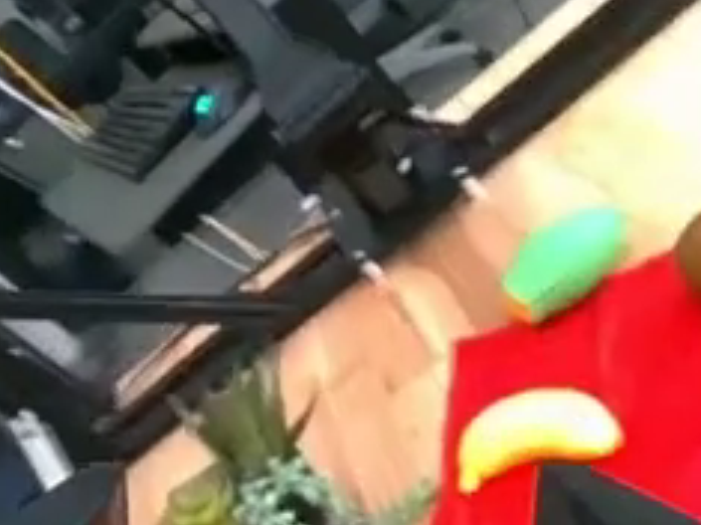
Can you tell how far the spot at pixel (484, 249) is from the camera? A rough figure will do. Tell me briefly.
The spot at pixel (484, 249) has a depth from the camera of 73 cm.
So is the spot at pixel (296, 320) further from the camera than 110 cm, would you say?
no
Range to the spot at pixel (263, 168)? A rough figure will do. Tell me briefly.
Relative to the camera, the spot at pixel (263, 168) sits at a depth of 125 cm.
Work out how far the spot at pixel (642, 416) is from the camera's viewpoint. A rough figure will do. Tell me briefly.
Relative to the camera, the spot at pixel (642, 416) sits at a depth of 50 cm.
